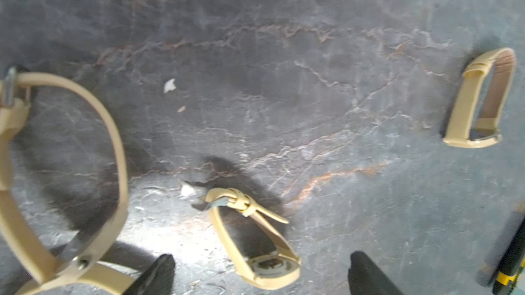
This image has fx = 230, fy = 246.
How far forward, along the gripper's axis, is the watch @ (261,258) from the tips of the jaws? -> 1.7 inches
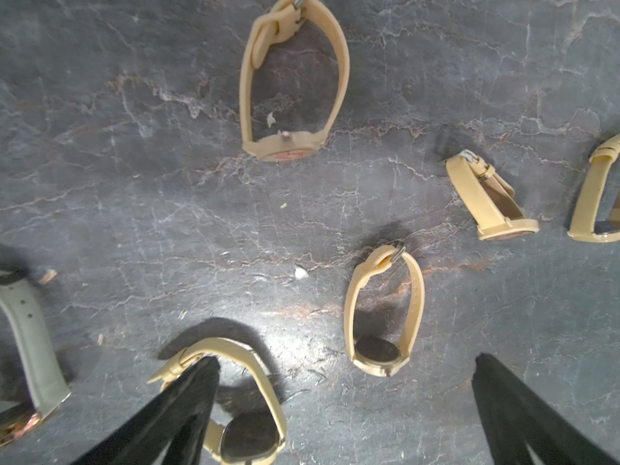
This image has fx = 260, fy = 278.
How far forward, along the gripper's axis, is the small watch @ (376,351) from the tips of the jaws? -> 2.2 inches
